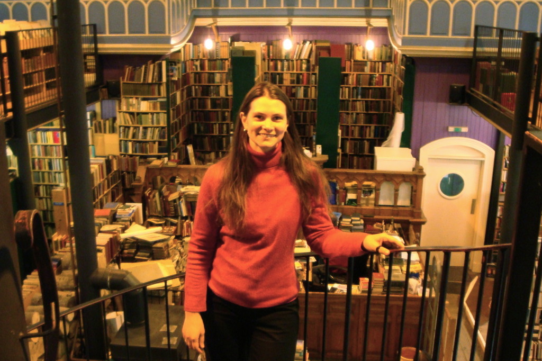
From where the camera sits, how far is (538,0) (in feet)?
29.5

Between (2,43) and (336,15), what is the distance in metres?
6.53

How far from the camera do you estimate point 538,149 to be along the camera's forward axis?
1.80 metres

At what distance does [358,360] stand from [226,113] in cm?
728

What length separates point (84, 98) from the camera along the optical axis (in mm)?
4336

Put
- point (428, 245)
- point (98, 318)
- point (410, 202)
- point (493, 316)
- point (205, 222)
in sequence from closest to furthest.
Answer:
point (205, 222) → point (493, 316) → point (98, 318) → point (410, 202) → point (428, 245)

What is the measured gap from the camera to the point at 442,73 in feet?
31.1

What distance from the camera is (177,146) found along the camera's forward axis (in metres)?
11.2

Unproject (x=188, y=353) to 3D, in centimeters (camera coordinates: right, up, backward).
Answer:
(-39, -82, -269)

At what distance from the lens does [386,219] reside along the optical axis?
847 centimetres

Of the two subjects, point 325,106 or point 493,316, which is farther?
point 325,106

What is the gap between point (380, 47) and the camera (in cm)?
1216

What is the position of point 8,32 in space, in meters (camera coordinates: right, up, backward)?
(-3.18, 1.79, -6.87)

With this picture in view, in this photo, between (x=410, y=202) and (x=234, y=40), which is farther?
(x=234, y=40)

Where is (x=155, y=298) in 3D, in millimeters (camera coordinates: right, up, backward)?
(-1276, -1305, -6258)

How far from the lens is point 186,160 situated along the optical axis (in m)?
11.8

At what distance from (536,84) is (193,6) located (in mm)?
7619

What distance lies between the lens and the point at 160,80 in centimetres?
1007

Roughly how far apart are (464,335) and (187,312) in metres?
6.06

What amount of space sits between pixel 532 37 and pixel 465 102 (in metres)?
3.15

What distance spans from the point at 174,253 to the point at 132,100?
413 cm

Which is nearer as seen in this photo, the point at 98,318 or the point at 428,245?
the point at 98,318

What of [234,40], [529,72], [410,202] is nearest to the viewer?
[529,72]
